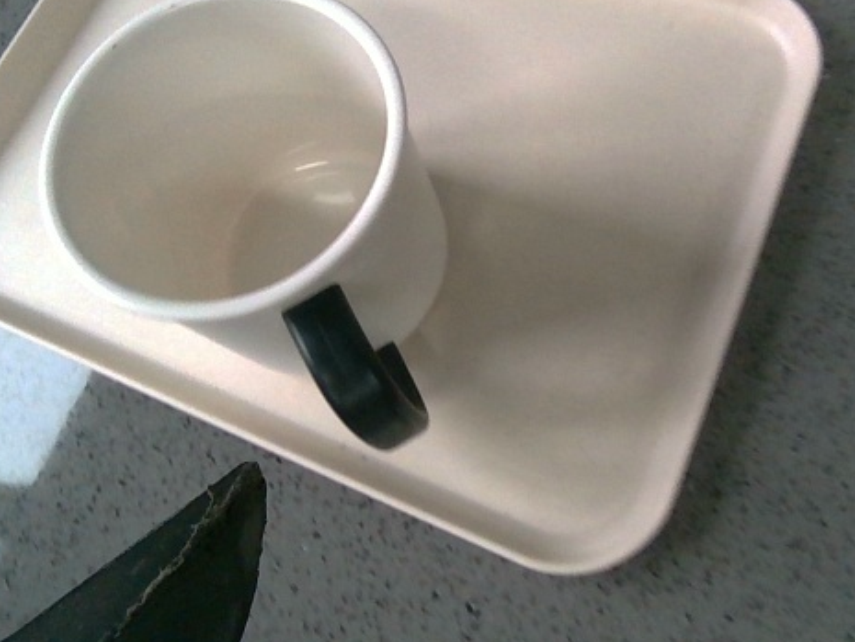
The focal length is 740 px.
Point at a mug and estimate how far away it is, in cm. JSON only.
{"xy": [238, 190], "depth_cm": 25.8}
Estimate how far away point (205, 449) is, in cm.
24.8
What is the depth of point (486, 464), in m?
0.235
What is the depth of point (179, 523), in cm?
8.3
